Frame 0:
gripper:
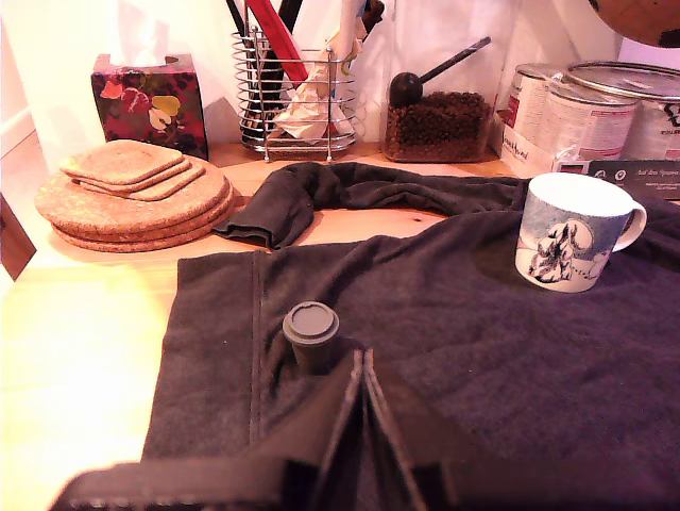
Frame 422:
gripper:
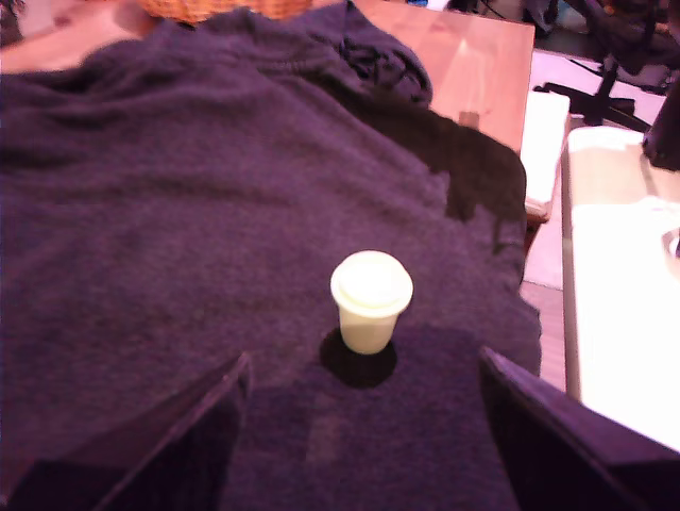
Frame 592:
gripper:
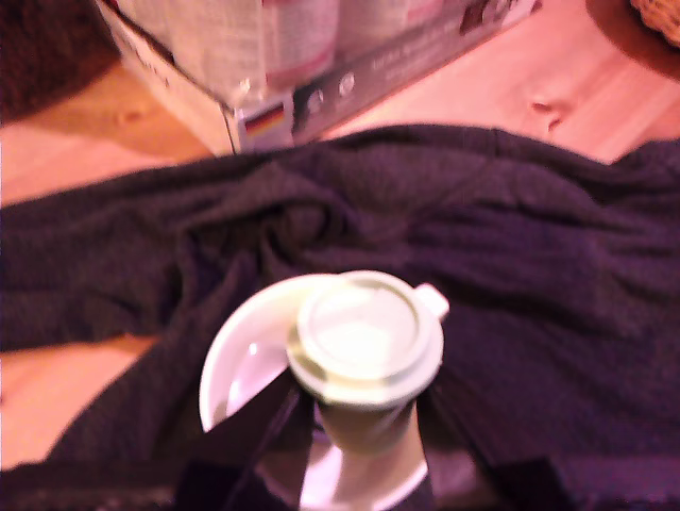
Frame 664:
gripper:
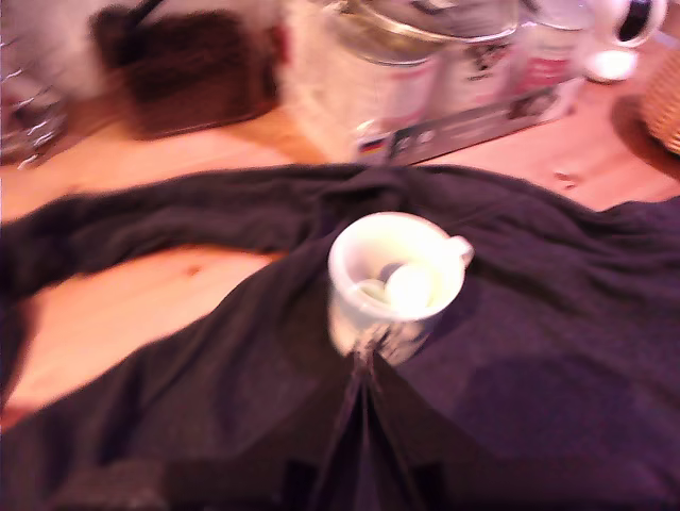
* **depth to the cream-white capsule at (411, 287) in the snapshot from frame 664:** 295mm
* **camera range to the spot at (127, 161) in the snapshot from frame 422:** 322mm
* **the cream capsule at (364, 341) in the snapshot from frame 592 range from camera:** 93mm
